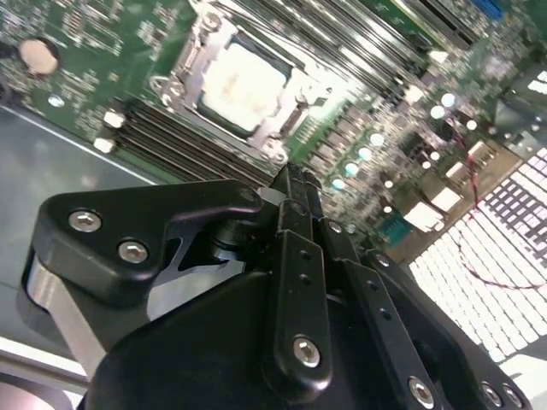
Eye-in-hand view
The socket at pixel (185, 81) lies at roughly 8 inches from the camera.
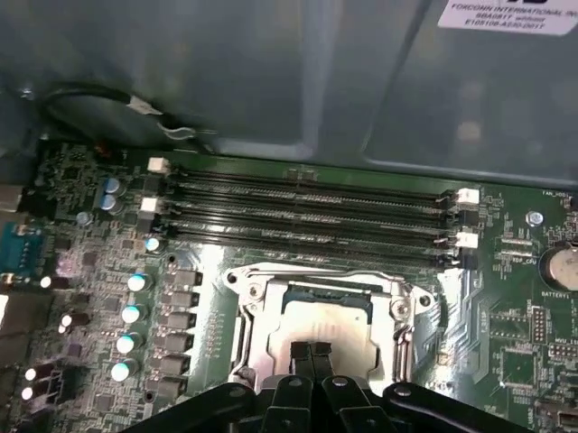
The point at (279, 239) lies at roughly 7 inches from the camera.
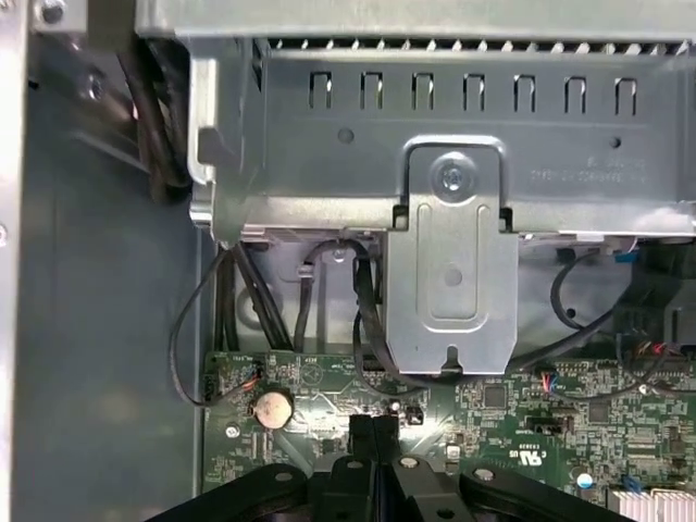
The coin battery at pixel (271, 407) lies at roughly 9 inches from the camera.
